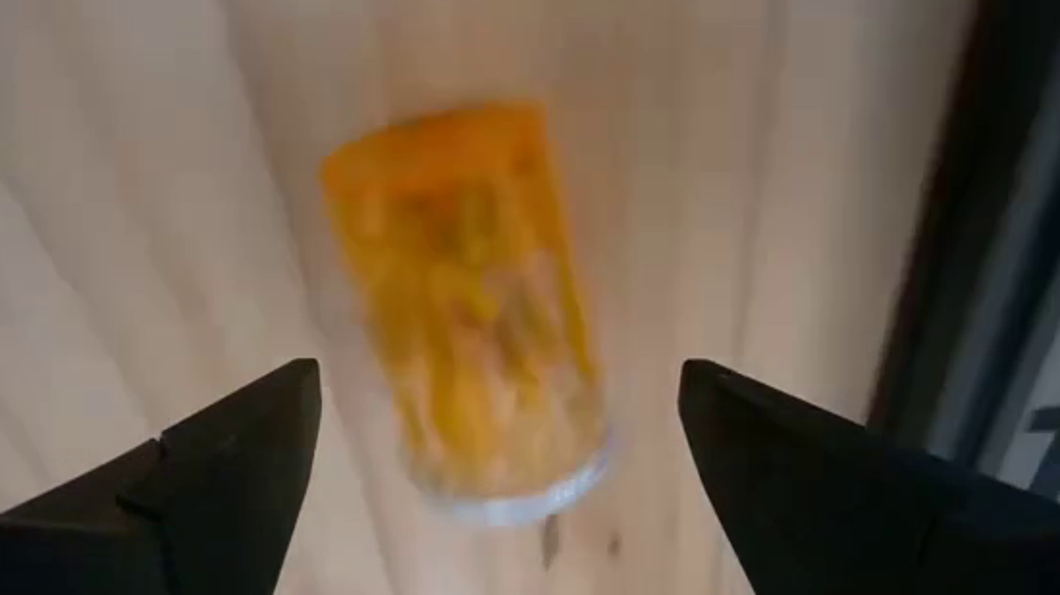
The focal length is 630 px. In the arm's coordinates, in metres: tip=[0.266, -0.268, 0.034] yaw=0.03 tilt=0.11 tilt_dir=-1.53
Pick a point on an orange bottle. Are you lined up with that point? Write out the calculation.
Orange bottle: at (463, 310)
Going straight down, the gripper lands at: (496, 311)
Error right in the image ~ -0.007 m
Error up in the image ~ 0.001 m
Image right, in the arm's axes = (cos(yaw), sin(yaw)) = (cos(0.03), sin(0.03)) = (1.000, 0.030)
Image up, in the arm's axes = (-sin(yaw), cos(yaw)) = (-0.030, 1.000)
Move = error right * image right + error up * image up = -0.007 * (1.000, 0.030) + 0.001 * (-0.030, 1.000) = (-0.007, 0.001) m
Goal = tip + move = (0.266, -0.268) + (-0.007, 0.001) = (0.259, -0.267) m
Length of the move = sqrt((-0.007)**2 + 0.001**2) = 0.007 m
Lined up (within 0.02 m)? 0.007 < 0.02, so yes
